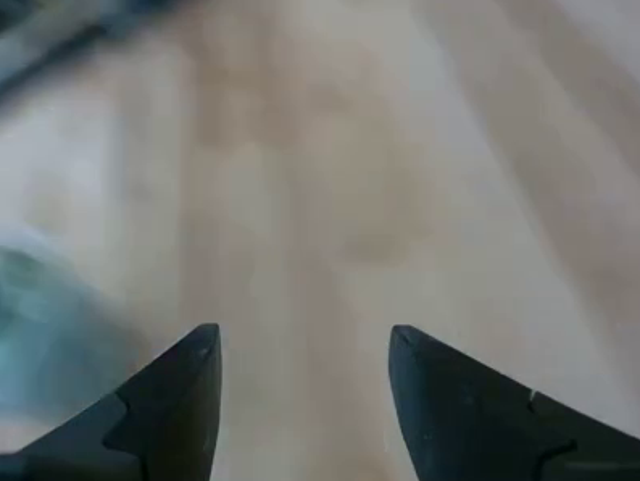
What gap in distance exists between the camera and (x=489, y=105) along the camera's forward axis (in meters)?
0.29

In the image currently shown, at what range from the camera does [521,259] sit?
0.24 m

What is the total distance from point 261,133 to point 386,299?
0.16 m

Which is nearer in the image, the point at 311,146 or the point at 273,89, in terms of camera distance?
the point at 311,146

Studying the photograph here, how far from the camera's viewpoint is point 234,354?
26.6 cm

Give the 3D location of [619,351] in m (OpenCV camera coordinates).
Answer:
(0.110, 0.041, 0.205)

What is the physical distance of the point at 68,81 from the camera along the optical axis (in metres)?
0.53

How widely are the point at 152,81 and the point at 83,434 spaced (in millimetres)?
448

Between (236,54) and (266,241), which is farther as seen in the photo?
(236,54)

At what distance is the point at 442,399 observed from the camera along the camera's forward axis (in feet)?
0.27

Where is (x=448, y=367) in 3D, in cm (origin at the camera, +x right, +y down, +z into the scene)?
(2.0, 2.0, 8.6)

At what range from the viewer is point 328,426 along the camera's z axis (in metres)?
0.23

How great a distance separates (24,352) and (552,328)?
228mm

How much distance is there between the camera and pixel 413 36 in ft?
1.15

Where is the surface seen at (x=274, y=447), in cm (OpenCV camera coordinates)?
(-2.1, 9.3, 23.0)

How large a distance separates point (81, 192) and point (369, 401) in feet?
0.98

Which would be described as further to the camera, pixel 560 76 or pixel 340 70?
pixel 340 70

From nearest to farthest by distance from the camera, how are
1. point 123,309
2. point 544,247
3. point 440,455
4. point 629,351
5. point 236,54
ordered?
point 440,455 → point 629,351 → point 544,247 → point 123,309 → point 236,54

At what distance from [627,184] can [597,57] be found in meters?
0.08

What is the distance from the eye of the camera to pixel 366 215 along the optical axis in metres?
0.28

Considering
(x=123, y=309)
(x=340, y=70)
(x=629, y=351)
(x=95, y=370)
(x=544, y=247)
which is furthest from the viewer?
(x=340, y=70)

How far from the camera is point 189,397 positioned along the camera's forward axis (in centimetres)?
7.3

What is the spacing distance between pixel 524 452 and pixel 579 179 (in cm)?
21.5
